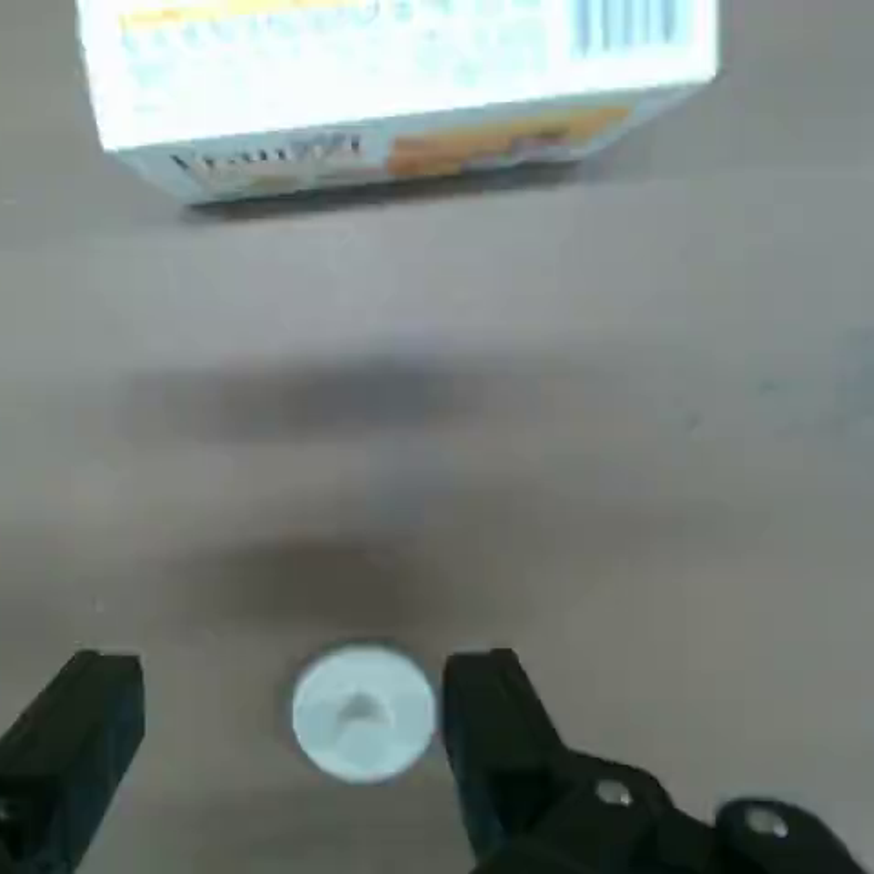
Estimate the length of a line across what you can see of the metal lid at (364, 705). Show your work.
Actual span ~ 6.0 cm
Edges: (364, 645), (364, 783)
Apparent span = 783 - 645 = 138 px
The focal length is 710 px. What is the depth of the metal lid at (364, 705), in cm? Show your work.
Distance from the camera = focal length * actual span / apparent span = 710 * 6.0 / 138 = 30.9 cm
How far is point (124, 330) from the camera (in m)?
0.276
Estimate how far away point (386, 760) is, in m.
0.295
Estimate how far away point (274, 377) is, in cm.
27.9
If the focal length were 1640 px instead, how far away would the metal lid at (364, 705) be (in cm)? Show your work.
Distance from the camera = focal length * actual span / apparent span = 1640 * 6.0 / 138 = 71.3 cm
